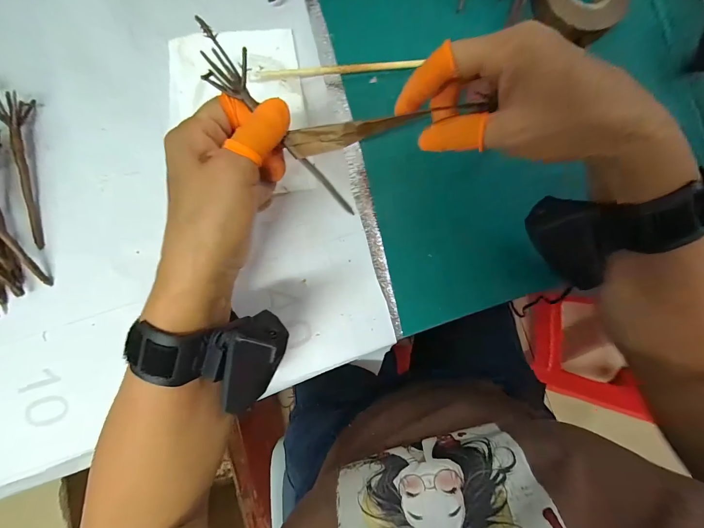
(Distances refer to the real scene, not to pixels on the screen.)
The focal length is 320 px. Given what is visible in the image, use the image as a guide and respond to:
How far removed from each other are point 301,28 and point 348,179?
0.13 metres

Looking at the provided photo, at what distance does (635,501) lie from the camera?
16.0 centimetres

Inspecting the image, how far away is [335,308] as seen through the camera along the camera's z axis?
27.0cm

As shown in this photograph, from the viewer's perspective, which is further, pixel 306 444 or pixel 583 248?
pixel 306 444

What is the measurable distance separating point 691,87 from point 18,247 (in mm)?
581

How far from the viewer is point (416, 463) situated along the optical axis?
0.698ft

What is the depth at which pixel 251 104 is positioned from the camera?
18.8cm

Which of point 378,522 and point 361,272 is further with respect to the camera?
point 361,272

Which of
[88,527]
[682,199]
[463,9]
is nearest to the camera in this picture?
[682,199]

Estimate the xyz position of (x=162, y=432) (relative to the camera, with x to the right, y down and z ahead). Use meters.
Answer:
(-0.121, 0.108, 0.204)

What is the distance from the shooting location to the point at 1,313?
0.827 feet

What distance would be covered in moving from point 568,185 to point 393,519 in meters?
0.25

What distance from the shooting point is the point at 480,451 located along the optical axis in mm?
209

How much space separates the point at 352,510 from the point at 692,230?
10.15 inches

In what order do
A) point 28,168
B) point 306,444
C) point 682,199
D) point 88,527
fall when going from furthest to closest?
point 306,444 → point 28,168 → point 88,527 → point 682,199

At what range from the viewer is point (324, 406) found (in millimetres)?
413

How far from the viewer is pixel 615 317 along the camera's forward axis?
246 mm

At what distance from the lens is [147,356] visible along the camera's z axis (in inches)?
7.19

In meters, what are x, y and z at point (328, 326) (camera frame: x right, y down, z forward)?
(-0.019, 0.053, 0.268)

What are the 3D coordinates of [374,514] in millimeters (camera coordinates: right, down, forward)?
(13, 150, 191)

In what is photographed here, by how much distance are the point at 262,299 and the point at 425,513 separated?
18.1cm

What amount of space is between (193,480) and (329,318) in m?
0.14

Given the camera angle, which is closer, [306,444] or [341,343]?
[341,343]
